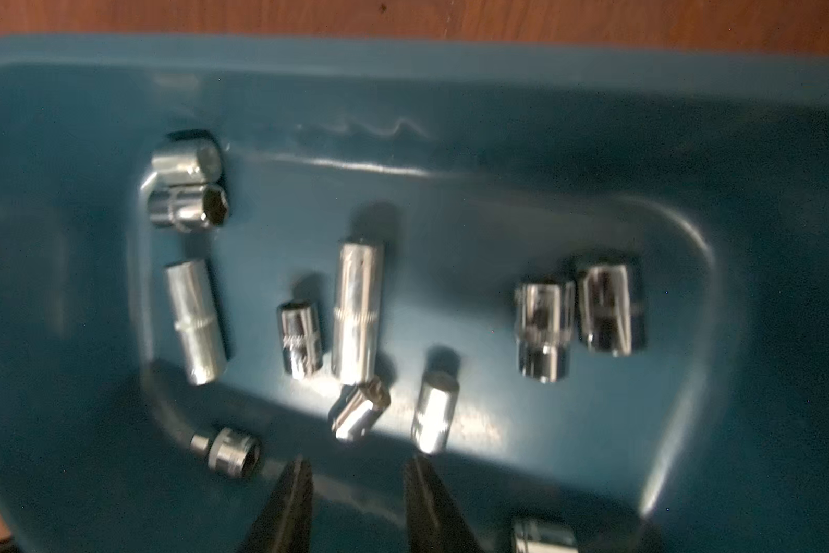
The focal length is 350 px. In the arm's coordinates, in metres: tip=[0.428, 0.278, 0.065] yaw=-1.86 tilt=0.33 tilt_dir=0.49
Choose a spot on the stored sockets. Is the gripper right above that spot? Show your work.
Stored sockets: at (356, 310)
Spot straight below the gripper: (394, 394)
Gap right in the image ≈ -0.013 m
Gap up in the image ≈ 0.034 m
Image right, in the arm's axes = (cos(yaw), sin(yaw)) = (cos(-1.86), sin(-1.86)) = (-0.285, -0.958)
Image up, in the arm's axes = (-sin(yaw), cos(yaw)) = (0.958, -0.285)
Move = gap right * image right + gap up * image up = -0.013 * (-0.285, -0.958) + 0.034 * (0.958, -0.285) = (0.036, 0.003) m
New position = tip + move = (0.428, 0.278) + (0.036, 0.003) = (0.464, 0.281) m
Distance to move = sqrt(0.036^2 + 0.003^2) = 0.036 m
Lined up (within 0.02 m)? 0.036 >= 0.02, so no
